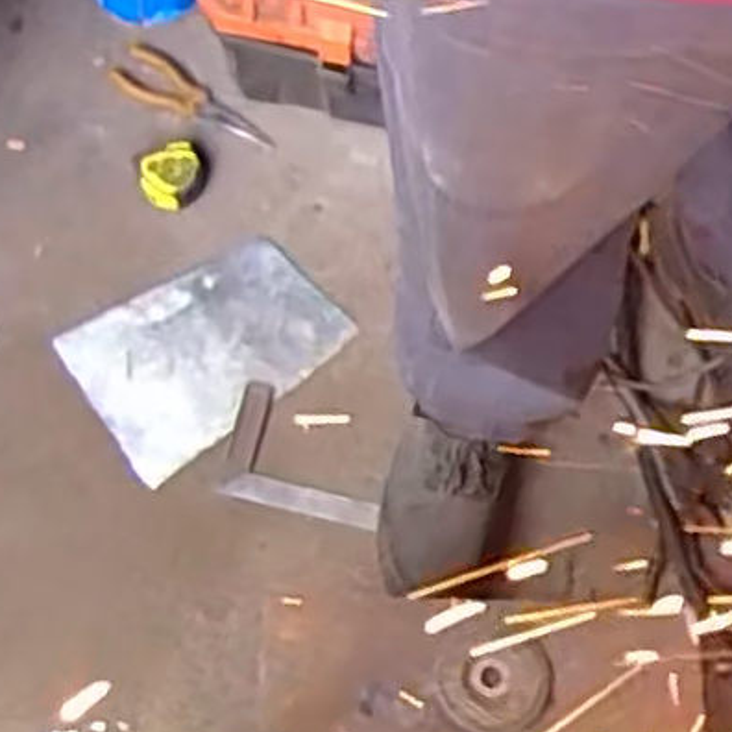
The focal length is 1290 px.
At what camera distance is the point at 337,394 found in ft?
4.318

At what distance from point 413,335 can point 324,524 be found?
0.256m

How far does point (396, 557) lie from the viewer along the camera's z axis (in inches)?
47.91

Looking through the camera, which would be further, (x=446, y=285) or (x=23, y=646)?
(x=23, y=646)

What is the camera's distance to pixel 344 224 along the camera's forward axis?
1.375 m

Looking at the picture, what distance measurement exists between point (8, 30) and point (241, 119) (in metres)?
0.333

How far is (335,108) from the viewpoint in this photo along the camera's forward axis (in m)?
1.407

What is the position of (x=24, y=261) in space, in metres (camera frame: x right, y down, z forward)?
(-0.365, -0.112, 1.370)

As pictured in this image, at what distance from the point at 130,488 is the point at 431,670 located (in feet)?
1.452

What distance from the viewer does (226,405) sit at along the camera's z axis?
130.7 centimetres

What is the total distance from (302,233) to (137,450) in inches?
11.37

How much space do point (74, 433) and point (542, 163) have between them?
0.749 m

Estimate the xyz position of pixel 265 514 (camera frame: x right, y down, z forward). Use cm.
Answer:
(-9.9, 14.5, 126.2)

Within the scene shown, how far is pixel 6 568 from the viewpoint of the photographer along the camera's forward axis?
1240mm

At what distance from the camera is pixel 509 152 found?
2.164 feet

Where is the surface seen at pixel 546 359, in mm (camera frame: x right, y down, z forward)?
(129, -5, 930)

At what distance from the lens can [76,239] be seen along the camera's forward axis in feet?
4.524

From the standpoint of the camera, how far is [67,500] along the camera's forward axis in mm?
1275

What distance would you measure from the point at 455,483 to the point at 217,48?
0.577 m
